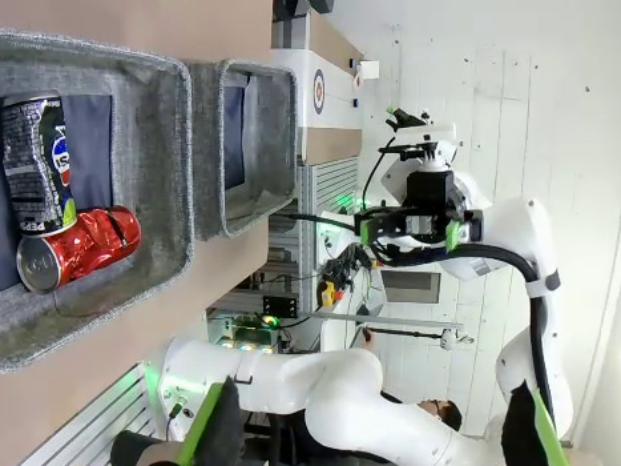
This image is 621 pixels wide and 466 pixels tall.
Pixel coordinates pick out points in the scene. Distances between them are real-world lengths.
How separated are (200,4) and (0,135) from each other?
38.7cm

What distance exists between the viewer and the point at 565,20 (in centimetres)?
287.1

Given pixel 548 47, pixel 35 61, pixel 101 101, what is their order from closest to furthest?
1. pixel 35 61
2. pixel 101 101
3. pixel 548 47

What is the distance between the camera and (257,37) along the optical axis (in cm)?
82.5

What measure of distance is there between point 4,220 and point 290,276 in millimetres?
1731

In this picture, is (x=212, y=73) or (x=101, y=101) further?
(x=212, y=73)

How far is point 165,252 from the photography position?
511 millimetres

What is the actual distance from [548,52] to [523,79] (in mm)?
283

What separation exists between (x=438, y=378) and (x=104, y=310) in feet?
11.719

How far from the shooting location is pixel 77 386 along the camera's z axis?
0.441 metres

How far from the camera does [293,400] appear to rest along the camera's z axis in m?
0.802

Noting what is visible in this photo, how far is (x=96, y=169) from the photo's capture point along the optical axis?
1.493 ft

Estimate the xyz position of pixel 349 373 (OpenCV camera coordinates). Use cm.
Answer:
(6.3, 23.4, 78.2)

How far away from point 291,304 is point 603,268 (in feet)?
8.038

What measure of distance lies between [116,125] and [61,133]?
0.126m

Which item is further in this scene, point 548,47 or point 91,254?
point 548,47

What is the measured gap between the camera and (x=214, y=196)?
22.26 inches

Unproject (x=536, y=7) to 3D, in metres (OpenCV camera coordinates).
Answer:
(1.557, -1.641, 2.919)

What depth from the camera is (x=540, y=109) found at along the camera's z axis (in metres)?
3.044

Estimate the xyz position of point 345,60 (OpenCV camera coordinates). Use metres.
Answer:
(0.159, -0.850, 2.279)

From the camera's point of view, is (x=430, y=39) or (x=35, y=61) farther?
(x=430, y=39)

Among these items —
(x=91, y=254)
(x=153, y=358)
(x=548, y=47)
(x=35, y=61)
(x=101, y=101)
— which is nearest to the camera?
(x=35, y=61)

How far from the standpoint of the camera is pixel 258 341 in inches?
98.38
